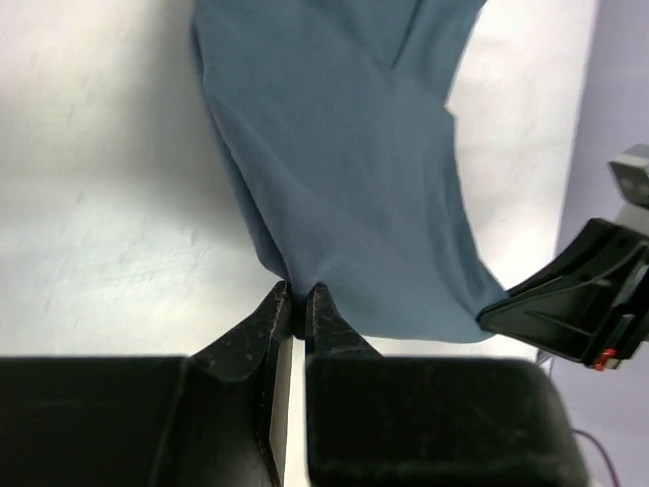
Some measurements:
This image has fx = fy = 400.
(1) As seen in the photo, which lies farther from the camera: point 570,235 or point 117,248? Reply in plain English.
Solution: It's point 570,235.
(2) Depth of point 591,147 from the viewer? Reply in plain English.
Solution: Point 591,147 sits about 24.9 in away.
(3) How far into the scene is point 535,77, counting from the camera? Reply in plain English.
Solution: Approximately 19.6 in.
